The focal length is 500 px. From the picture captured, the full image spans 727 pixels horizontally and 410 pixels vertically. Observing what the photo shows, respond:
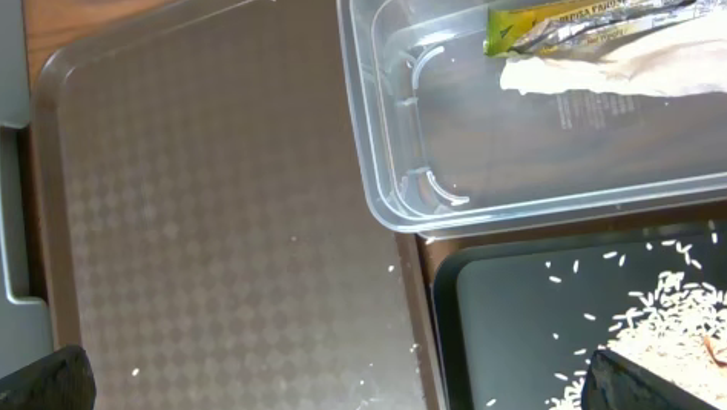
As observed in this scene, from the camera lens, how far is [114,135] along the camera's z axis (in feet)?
1.29

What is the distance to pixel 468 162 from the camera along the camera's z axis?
31.4cm

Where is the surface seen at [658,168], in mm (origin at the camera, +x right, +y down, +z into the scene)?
(164, -20, 287)

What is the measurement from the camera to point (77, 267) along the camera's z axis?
395mm

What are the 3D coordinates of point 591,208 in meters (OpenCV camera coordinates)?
(0.131, 0.002, 0.296)

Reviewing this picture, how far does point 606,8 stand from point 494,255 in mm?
146

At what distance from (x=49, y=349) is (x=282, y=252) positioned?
9.01 inches

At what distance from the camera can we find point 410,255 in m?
0.32

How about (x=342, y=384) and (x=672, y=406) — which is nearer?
(x=672, y=406)

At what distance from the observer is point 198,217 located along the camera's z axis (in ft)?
1.21

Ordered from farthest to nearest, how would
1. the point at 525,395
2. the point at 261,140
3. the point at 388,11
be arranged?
the point at 261,140 → the point at 525,395 → the point at 388,11

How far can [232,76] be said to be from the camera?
0.37 meters

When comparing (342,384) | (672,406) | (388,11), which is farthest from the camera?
(342,384)

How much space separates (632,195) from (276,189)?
22.0cm

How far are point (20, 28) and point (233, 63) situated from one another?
0.737ft

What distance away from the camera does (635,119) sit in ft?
0.95

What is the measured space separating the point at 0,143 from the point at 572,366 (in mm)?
456

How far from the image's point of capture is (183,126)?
1.233 ft

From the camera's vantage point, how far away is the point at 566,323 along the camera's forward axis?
11.70 inches

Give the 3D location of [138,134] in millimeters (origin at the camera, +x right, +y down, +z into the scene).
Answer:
(-180, -56, 387)

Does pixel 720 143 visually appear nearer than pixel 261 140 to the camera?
Yes

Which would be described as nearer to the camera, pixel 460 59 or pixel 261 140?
pixel 460 59

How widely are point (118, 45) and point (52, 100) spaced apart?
3.16 inches
